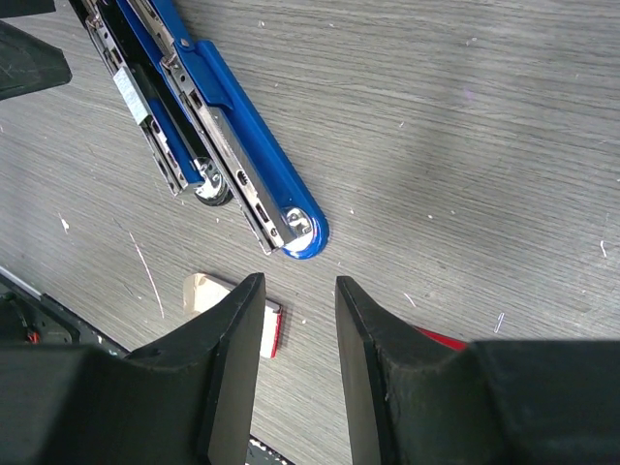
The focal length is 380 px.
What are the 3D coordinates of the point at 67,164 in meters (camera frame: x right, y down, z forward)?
(-0.219, -0.067, 0.347)

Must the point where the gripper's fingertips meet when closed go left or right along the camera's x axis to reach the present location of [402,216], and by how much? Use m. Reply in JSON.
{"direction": "right", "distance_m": 0.057}

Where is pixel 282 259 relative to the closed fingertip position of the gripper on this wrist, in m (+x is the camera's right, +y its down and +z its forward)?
(-0.013, -0.003, 0.110)

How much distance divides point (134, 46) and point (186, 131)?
0.209 feet

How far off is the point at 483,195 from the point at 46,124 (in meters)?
0.373

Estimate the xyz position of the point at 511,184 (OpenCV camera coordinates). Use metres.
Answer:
(0.100, -0.025, 0.183)

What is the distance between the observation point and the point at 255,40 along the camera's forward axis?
228 mm

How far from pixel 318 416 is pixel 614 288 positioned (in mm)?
201

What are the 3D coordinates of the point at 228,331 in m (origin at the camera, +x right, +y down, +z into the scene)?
(-0.018, 0.022, 0.088)

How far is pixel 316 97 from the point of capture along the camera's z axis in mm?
219

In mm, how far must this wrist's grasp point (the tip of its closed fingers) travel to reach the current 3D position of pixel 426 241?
93

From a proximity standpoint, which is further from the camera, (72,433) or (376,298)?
(376,298)

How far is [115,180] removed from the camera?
321 millimetres

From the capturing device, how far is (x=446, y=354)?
0.237 feet

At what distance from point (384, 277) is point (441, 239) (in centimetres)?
4.1

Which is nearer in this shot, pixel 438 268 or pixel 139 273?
pixel 438 268

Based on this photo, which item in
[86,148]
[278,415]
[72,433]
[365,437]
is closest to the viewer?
[72,433]

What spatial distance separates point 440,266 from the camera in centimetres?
20.9

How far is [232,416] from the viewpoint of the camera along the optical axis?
0.083m

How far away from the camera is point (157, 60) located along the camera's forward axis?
0.772 feet

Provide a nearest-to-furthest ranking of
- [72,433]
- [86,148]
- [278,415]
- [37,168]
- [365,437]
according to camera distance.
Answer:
[72,433]
[365,437]
[278,415]
[86,148]
[37,168]

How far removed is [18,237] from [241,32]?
1.200ft

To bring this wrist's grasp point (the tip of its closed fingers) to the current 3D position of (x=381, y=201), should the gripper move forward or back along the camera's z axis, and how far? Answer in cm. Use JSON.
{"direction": "forward", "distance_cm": 6.6}

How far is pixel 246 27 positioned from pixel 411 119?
4.57 inches

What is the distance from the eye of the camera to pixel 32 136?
36.3cm

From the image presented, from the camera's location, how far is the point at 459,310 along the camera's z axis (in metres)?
0.210

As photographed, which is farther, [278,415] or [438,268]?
[278,415]
